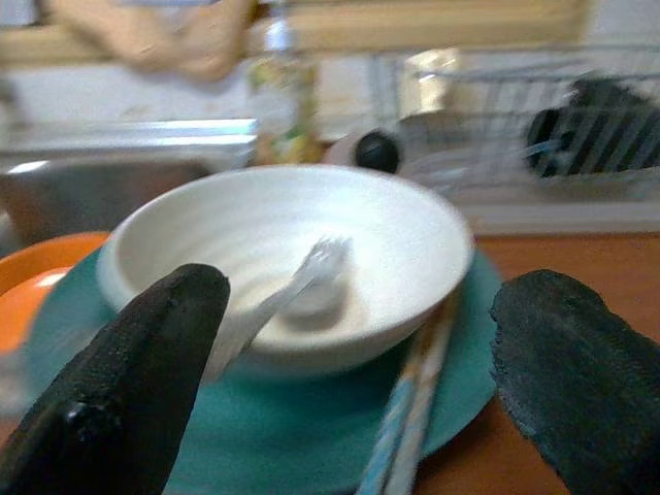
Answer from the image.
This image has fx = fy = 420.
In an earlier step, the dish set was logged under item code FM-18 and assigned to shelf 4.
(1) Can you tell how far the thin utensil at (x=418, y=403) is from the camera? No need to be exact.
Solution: Depth: 148 mm.
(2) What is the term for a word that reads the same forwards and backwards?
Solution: A palindrome
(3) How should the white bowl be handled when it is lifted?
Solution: Grip it gently and keep it level
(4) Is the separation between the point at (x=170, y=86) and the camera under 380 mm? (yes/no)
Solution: no
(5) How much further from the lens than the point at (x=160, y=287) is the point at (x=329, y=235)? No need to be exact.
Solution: Around 183 mm deeper.
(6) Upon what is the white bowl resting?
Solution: On the teal plate
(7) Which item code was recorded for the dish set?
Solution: The dish set was recorded under item code FM-18.
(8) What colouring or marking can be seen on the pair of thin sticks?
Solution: The sticks have pale, mottled colouring, with blue markings on one of them.
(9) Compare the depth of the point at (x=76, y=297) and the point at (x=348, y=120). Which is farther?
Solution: The point at (x=348, y=120) is further.
